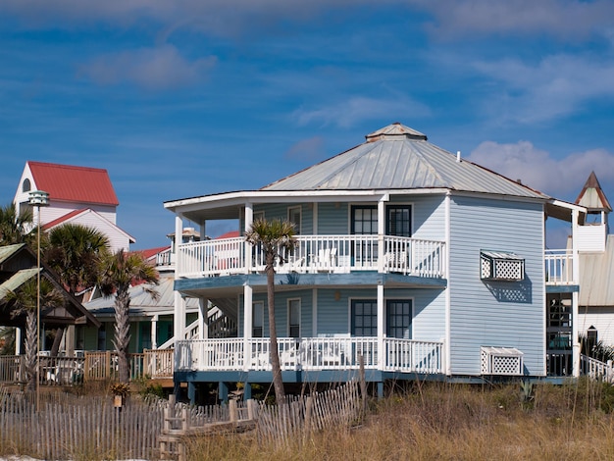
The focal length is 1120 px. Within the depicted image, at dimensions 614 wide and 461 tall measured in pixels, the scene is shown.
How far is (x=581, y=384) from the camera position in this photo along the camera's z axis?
28484mm

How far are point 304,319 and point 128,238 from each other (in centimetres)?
3917

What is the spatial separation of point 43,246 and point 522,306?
1692 cm

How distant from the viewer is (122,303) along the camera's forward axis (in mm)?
33375

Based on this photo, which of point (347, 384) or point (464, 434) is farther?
point (347, 384)

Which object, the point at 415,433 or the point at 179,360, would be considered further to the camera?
the point at 179,360

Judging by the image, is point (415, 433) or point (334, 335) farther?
point (334, 335)

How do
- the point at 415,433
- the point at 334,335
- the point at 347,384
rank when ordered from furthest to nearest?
the point at 334,335
the point at 347,384
the point at 415,433

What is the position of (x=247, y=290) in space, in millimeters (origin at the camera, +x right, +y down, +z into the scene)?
(-1615, 1641, 30547)

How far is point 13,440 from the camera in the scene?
21938 mm

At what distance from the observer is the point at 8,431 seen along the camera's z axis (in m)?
22.2

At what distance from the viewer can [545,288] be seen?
33062 millimetres

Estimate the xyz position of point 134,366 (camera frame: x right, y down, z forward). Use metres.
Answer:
(-5.94, 4.69, 38.75)

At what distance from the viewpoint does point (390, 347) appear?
29.5 metres

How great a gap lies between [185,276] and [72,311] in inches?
167

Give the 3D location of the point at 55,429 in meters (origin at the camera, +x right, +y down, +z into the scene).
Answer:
(-4.98, 3.93, 22.20)

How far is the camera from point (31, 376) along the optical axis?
95.5 ft

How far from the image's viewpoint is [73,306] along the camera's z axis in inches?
1146

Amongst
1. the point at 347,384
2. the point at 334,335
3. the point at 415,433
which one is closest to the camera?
the point at 415,433

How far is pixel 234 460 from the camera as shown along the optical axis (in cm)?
1848

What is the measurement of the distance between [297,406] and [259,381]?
7.11 m

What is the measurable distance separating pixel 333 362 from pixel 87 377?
10.7 metres

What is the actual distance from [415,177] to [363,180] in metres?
1.53
